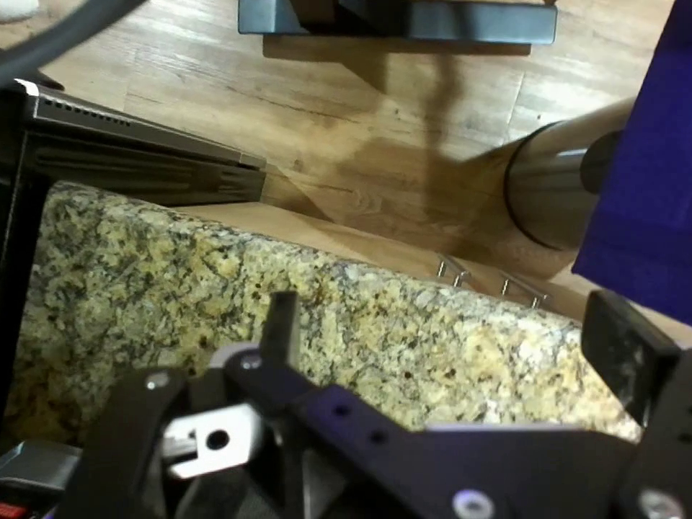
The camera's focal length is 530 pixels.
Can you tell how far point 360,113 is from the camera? about 122.1 centimeters
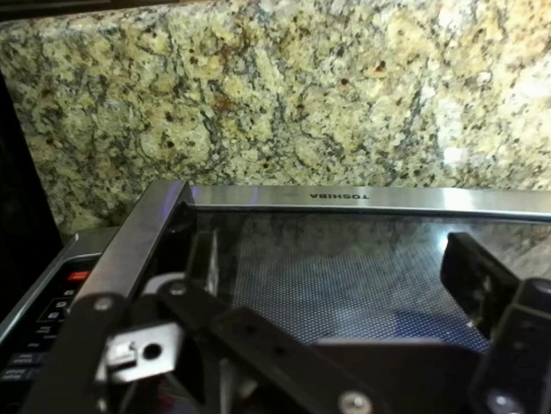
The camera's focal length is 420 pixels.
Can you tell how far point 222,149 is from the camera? about 40.0 centimeters
